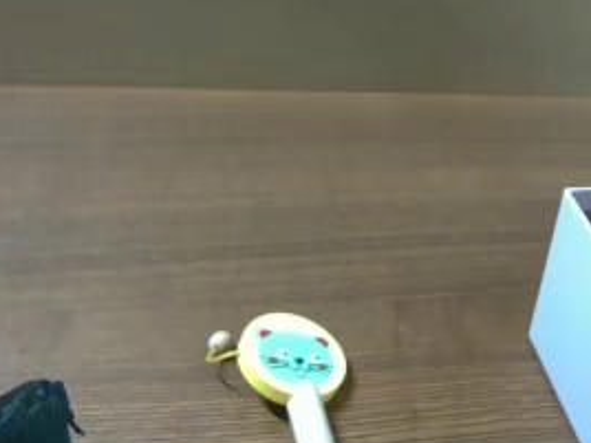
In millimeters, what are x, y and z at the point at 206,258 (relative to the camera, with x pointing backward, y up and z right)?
(-415, -20, -47)

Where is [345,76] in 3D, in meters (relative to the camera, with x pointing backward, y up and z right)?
(-0.606, 0.124, 0.043)

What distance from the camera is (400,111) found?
0.582m

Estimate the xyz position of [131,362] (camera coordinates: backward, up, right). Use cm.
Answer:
(-34.9, -6.3, -7.2)

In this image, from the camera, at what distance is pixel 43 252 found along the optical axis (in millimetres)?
418

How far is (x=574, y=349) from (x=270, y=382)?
0.134 m

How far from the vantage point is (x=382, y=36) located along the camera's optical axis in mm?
586

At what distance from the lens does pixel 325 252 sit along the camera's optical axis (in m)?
0.420

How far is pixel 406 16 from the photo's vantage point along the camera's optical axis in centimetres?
57.7

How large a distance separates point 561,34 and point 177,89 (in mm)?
330

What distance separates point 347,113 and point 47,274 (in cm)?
27.0

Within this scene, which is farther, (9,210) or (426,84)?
(426,84)

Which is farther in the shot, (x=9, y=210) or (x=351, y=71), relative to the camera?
(x=351, y=71)

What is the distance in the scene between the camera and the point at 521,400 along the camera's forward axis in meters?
0.326

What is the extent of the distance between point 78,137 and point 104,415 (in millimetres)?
258

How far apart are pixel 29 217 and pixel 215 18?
0.726 feet

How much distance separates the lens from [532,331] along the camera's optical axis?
357mm

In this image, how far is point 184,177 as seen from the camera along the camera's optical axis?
48.9 cm

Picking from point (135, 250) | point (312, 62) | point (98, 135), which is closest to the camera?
point (135, 250)

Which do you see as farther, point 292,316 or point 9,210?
point 9,210

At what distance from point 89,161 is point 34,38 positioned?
0.470 ft

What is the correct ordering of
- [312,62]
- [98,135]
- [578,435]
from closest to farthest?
[578,435]
[98,135]
[312,62]

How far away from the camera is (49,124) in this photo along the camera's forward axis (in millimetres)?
543
